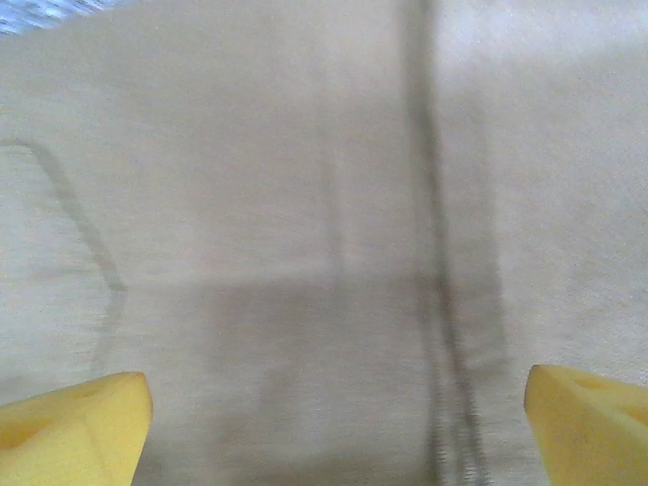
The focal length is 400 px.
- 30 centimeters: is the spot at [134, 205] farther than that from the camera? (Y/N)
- N
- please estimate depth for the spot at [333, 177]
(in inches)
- about 5.6 inches
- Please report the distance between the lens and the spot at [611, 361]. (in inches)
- about 5.3 inches
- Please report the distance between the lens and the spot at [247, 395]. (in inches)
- about 6.1 inches
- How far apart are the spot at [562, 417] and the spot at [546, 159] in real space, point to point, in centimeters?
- about 8.6 centimeters
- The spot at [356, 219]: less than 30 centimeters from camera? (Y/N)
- Y
